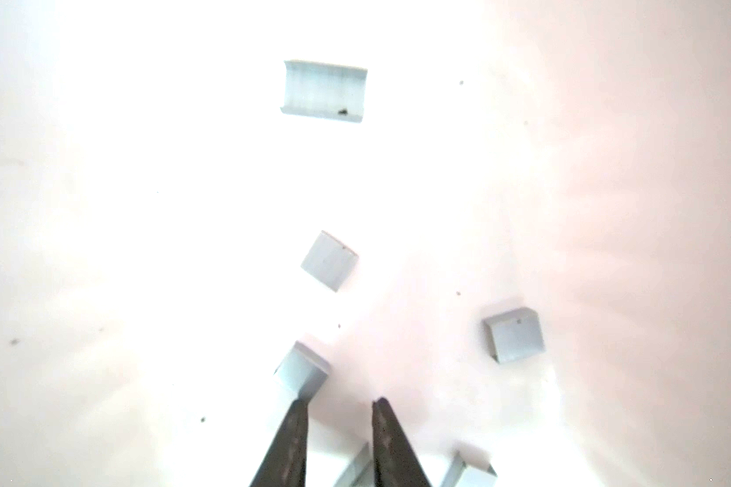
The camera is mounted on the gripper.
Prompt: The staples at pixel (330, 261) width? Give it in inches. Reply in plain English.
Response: The estimated width of the staples at pixel (330, 261) is 0.6 in.

